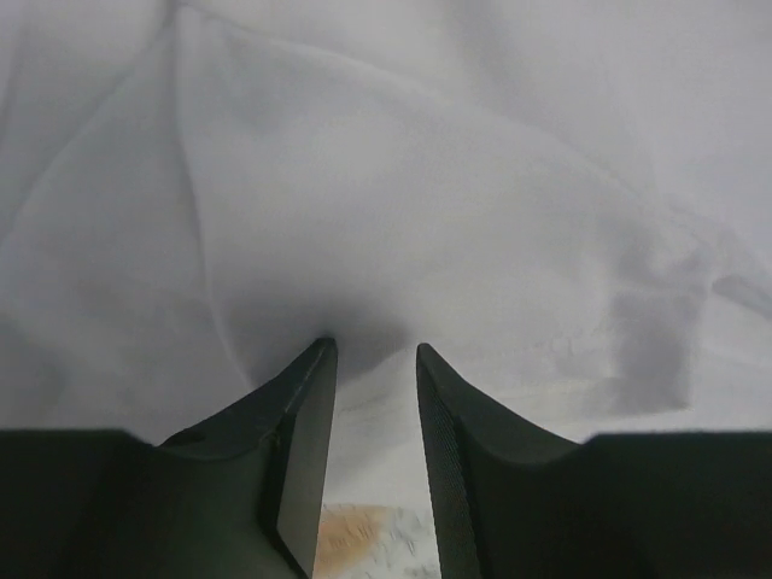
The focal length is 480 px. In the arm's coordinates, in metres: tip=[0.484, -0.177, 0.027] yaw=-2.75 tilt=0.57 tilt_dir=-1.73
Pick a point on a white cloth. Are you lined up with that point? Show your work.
White cloth: at (521, 186)
Going straight down, the gripper lands at: (364, 338)
Error right in the picture ≈ 0.053 m
Error up in the picture ≈ 0.047 m
Picture right, in the arm's axes = (cos(yaw), sin(yaw)) = (cos(-2.75), sin(-2.75)) = (-0.924, -0.382)
Picture up, in the arm's axes = (-sin(yaw), cos(yaw)) = (0.382, -0.924)
Move = error right * picture right + error up * picture up = 0.053 * (-0.924, -0.382) + 0.047 * (0.382, -0.924) = (-0.031, -0.064) m
New position = tip + move = (0.484, -0.177) + (-0.031, -0.064) = (0.453, -0.241) m
Length of the move = sqrt((-0.031)^2 + (-0.064)^2) = 0.071 m
Lined up (within 0.02 m)? 0.071 >= 0.02, so no
